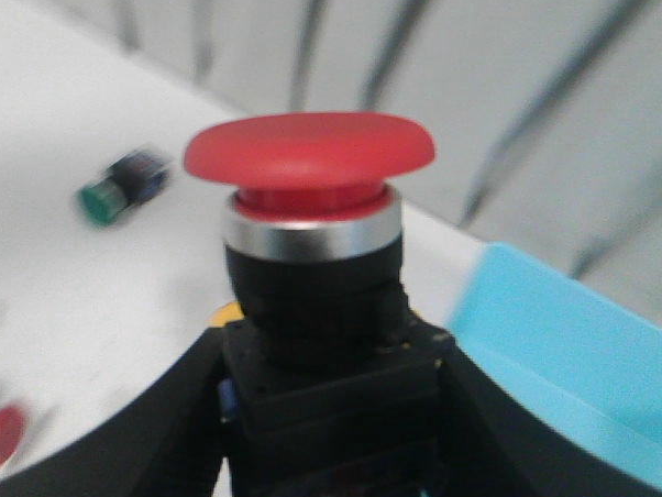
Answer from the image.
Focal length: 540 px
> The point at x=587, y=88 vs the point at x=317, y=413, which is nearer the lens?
the point at x=317, y=413
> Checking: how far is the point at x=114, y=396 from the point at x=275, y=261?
33 cm
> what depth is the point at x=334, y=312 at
9 cm
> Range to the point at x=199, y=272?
45 cm
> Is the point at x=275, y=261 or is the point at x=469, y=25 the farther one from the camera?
the point at x=469, y=25
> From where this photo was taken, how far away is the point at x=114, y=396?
37 cm
